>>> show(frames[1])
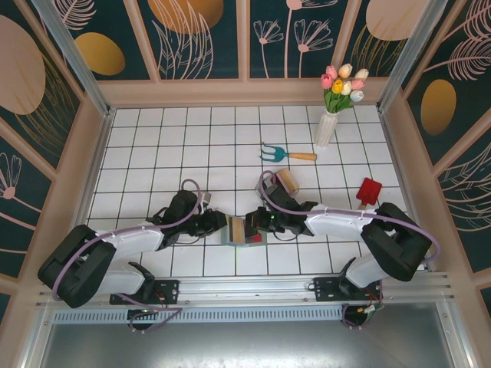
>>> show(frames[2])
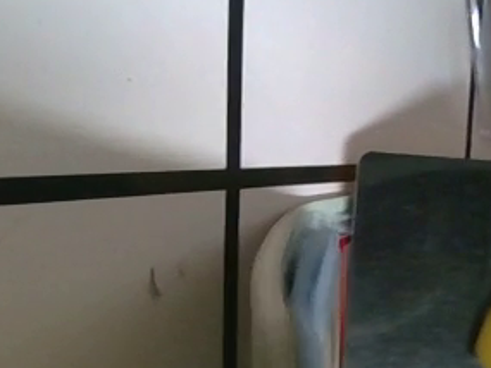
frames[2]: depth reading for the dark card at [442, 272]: 158 mm
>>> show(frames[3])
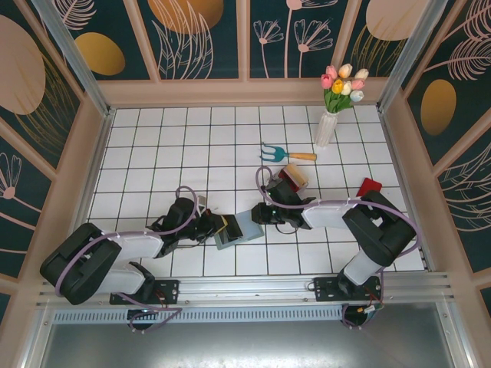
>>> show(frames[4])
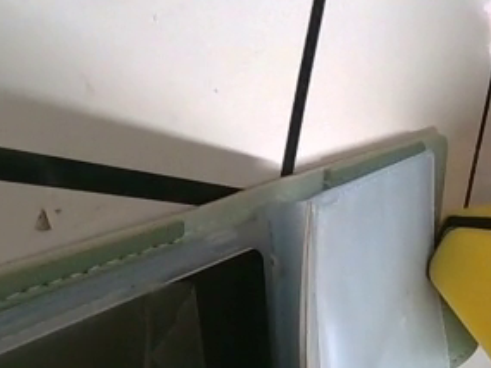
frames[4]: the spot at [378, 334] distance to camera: 160 mm
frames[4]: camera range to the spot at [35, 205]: 90 mm
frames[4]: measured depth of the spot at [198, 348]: 115 mm
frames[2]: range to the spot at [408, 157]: 156 mm
